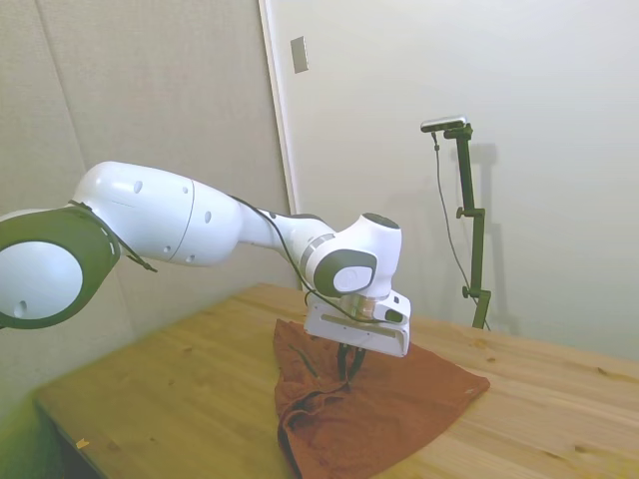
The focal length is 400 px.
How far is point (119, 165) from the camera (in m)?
0.443
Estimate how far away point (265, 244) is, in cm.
67.1
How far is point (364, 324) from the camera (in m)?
0.729
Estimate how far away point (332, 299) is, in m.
0.740
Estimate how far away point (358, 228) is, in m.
0.641
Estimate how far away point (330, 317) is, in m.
0.741
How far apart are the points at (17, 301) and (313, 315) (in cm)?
48.3
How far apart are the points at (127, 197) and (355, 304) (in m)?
0.408
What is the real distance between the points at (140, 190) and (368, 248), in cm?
34.6
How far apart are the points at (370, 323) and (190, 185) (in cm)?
41.3
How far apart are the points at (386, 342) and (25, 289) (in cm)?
55.9
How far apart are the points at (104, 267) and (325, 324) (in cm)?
43.8
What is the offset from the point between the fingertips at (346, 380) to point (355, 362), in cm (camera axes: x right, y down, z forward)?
1.5, -4.6, -3.2
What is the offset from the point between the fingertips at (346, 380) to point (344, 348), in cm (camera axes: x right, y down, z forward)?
-0.6, -7.4, -3.7
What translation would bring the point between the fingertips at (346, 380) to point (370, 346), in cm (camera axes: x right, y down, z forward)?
4.0, -8.4, -6.0
